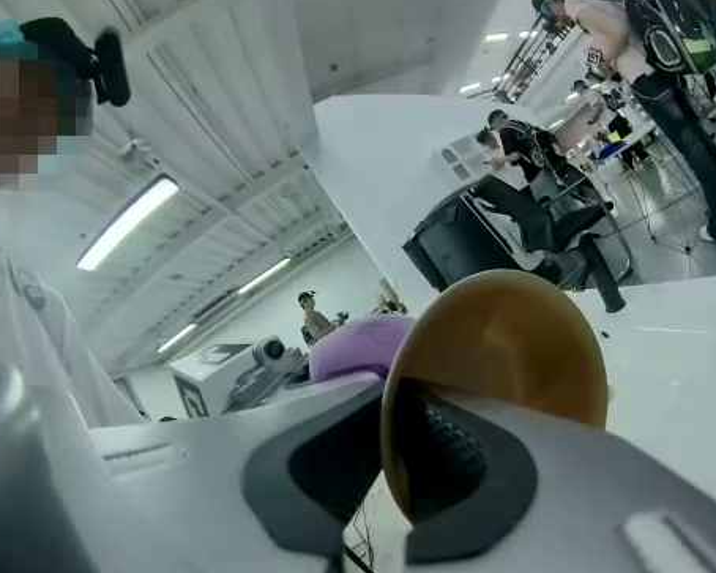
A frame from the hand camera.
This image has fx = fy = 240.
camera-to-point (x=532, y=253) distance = 141 cm.
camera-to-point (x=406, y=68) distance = 493 cm.
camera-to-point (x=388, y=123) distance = 280 cm.
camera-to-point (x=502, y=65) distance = 495 cm.
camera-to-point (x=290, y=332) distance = 488 cm.
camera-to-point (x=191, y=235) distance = 252 cm.
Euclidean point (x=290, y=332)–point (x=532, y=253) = 448 cm.
